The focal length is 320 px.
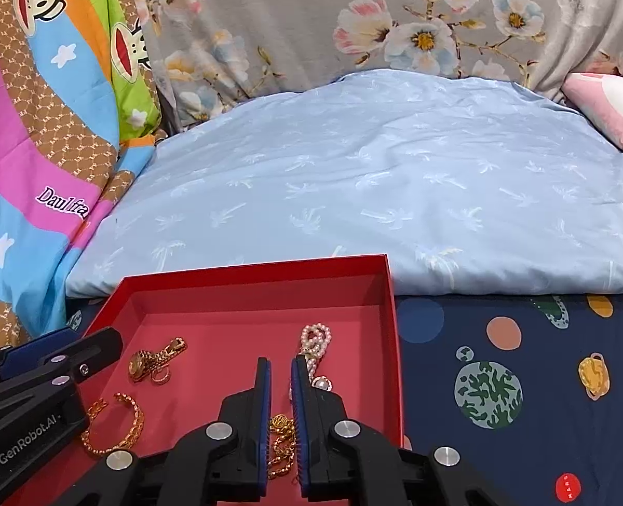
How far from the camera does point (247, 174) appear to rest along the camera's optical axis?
1.467 ft

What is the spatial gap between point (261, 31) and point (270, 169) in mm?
645

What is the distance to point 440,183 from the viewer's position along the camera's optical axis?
0.348 metres

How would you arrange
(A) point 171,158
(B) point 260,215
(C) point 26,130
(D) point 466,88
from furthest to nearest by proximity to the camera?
1. (D) point 466,88
2. (A) point 171,158
3. (C) point 26,130
4. (B) point 260,215

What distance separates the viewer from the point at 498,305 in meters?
0.231

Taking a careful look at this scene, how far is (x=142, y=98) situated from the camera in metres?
0.716

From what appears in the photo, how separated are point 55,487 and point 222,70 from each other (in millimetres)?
1075

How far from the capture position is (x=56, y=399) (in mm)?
65

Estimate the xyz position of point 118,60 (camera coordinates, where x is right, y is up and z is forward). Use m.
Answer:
(-0.492, 0.541, 0.636)

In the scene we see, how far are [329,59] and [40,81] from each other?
30.28 inches

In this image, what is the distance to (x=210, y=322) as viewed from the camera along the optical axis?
26.9 cm

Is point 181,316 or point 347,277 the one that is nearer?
point 347,277

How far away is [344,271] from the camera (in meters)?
0.241

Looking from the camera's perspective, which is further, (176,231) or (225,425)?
(176,231)

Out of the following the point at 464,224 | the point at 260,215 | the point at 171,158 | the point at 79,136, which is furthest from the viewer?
the point at 171,158

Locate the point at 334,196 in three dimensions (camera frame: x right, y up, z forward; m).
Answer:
(0.025, 0.063, 0.351)

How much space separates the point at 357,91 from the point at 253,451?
3.005ft

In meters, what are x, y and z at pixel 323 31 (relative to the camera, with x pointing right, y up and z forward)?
(0.051, 0.647, 0.774)

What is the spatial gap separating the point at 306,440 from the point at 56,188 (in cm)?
57.1

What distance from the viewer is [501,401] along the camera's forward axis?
0.546 ft

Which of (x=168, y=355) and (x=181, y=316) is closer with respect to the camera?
(x=168, y=355)

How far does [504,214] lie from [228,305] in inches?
11.13

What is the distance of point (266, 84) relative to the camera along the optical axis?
921 mm
